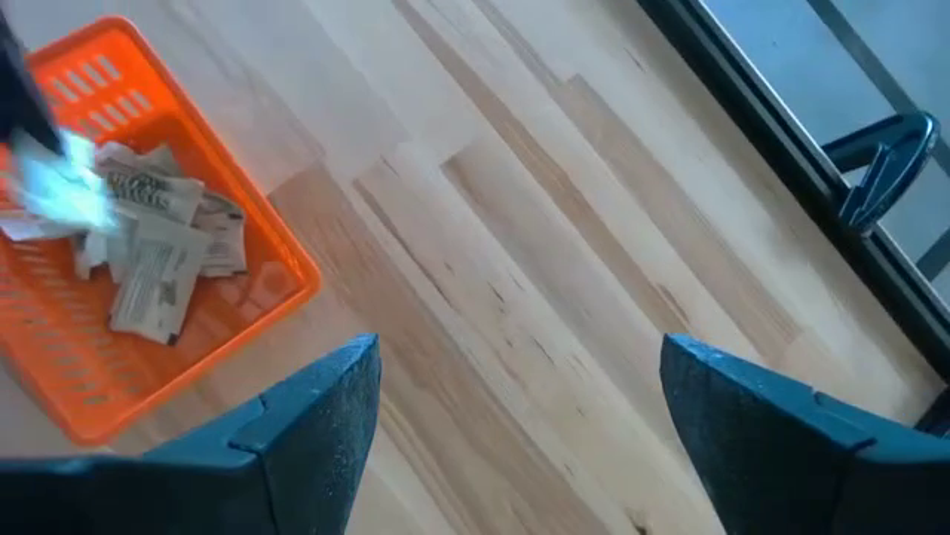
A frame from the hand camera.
To center the orange bin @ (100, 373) on the gripper's axis, what sideways and vertical motion is required?
1. 184 mm to the right / 64 mm up
2. 184 mm to the left / 64 mm up
3. 184 mm to the left / 64 mm down
4. 184 mm to the right / 64 mm down
3.
What forward distance along the gripper's pointing direction separates the fingertips from the orange bin?
1. 385 mm
2. 89 mm
3. 43 mm
4. 185 mm
2.
